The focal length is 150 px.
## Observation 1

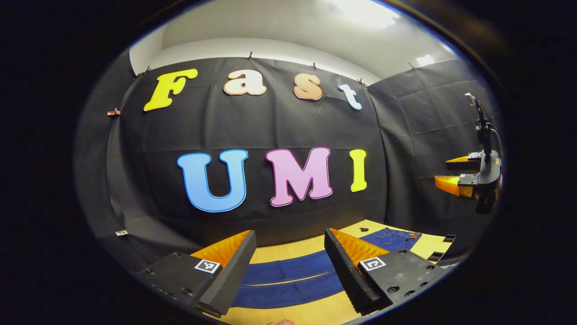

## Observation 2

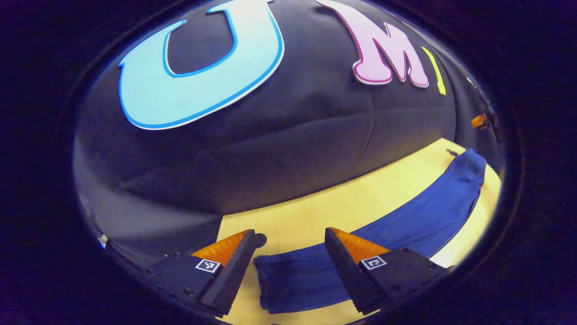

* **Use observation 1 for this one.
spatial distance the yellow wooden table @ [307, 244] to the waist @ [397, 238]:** 21.6 inches
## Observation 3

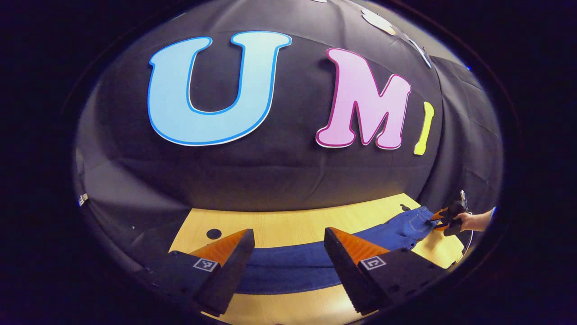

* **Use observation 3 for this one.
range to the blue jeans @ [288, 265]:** 11.4 inches
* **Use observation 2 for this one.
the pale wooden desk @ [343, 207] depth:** 15.5 inches
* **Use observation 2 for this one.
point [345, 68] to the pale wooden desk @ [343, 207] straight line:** 16.1 inches
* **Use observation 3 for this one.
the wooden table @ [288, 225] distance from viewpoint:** 17.5 inches
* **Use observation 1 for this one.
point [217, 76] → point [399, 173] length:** 56.2 inches
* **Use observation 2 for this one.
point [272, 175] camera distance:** 14.2 inches
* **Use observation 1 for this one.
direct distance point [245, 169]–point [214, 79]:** 22.7 inches
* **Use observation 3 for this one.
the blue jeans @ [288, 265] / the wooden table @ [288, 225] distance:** 6.6 inches
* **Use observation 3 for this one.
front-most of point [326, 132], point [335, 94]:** point [335, 94]
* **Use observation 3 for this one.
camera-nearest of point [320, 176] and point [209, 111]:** point [209, 111]
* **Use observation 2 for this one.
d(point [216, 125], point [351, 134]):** 12.1 inches
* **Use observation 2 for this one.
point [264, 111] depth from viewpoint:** 9.8 inches
